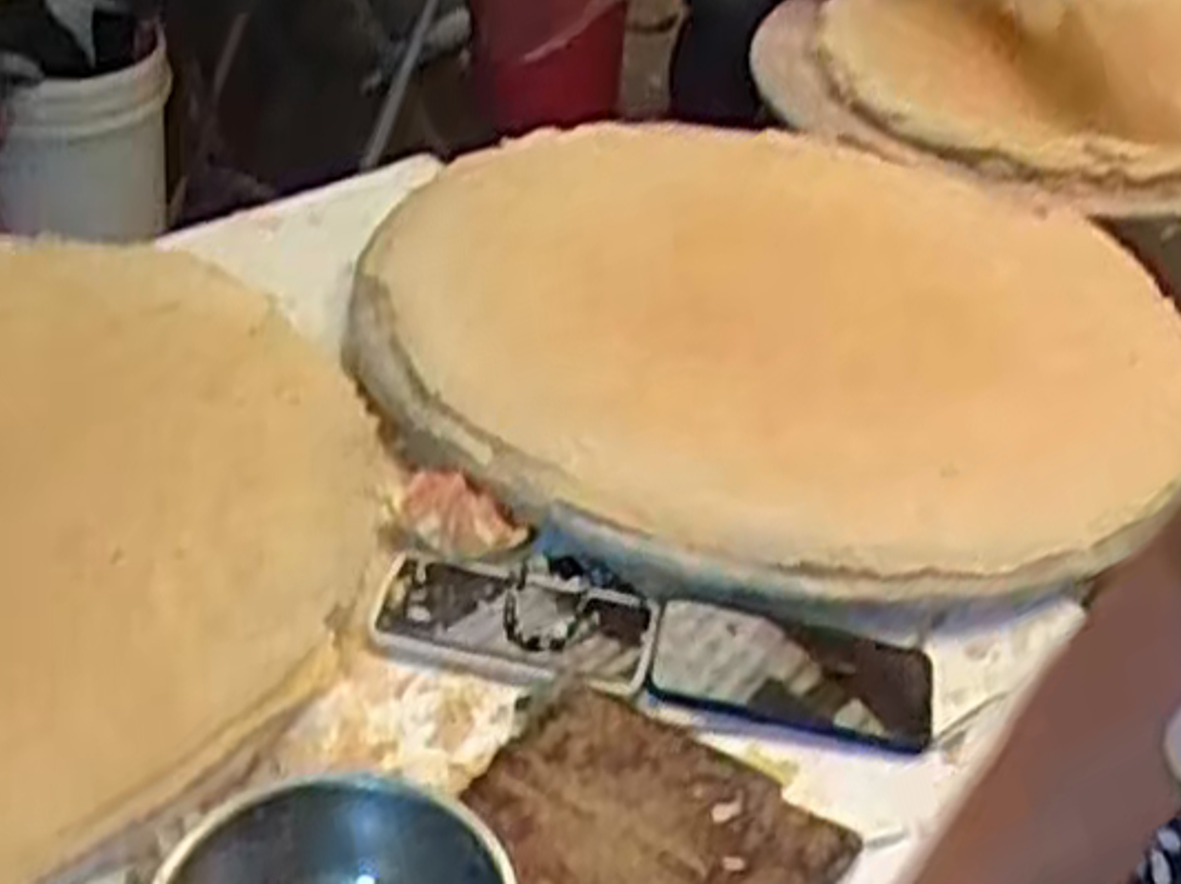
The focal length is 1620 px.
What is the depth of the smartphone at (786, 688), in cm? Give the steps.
Opposite edges: (647, 658), (932, 710)
True size parallel to the image plane ≈ 16.9 cm
Apparent size = √((932 − 647)² + (710 − 658)²) = 290 px
Depth = focal length × true size ÷ apparent size = 1620 × 16.9 ÷ 290 = 94.4 cm
